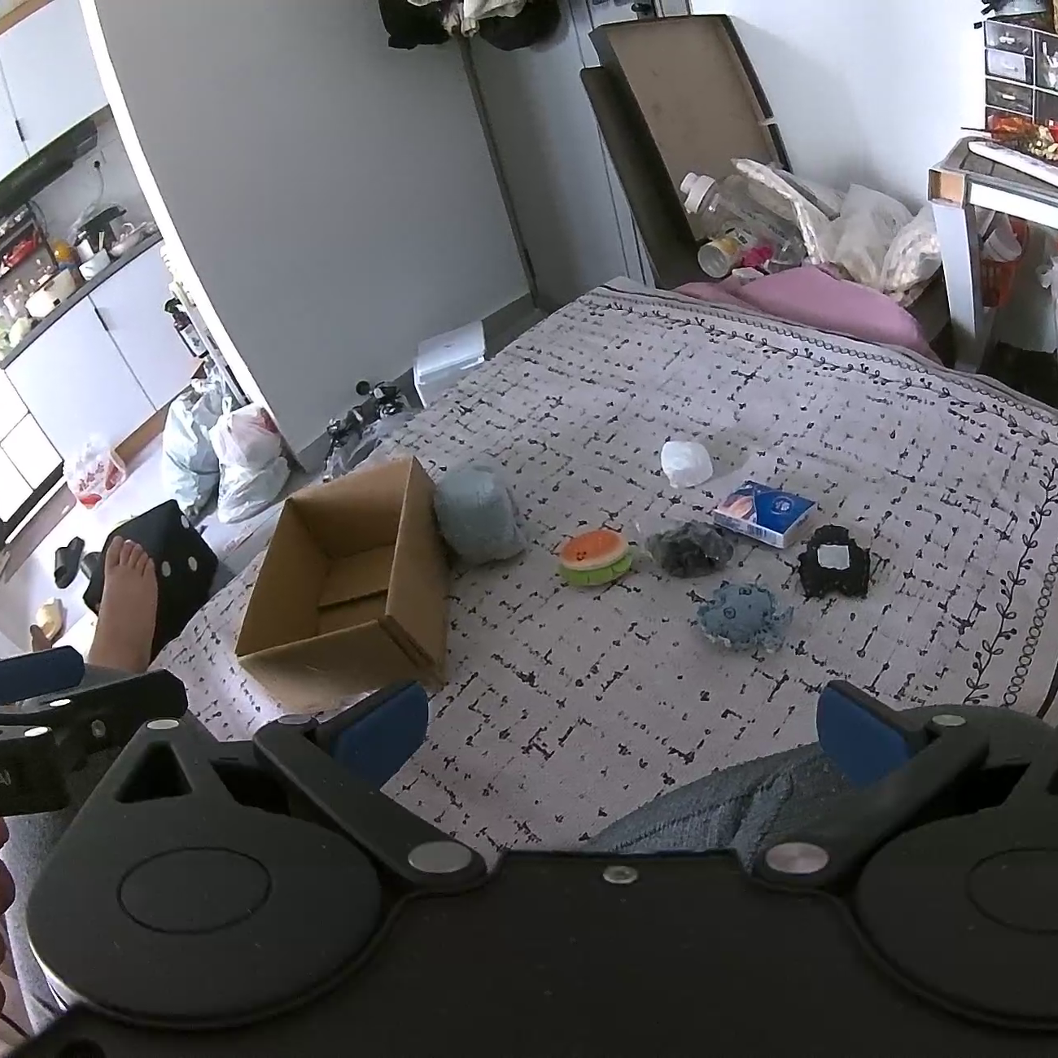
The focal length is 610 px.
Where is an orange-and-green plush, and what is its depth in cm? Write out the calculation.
Position in the image: (596, 558)
Edges: (558, 571), (630, 546)
Size in pixels = √((630 - 558)² + (571 - 546)²) = 76 px
Real size ≈ 6.1 cm
Distance = focal length × real size / size in pixels = 610 × 6.1 / 76 = 49.0 cm
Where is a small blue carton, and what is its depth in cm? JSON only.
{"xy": [767, 509], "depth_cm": 47.2}
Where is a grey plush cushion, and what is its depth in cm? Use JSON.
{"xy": [478, 513], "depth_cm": 50.3}
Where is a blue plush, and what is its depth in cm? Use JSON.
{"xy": [742, 617], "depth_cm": 41.8}
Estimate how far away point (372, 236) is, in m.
1.377
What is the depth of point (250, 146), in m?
1.006
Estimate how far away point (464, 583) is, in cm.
53.7
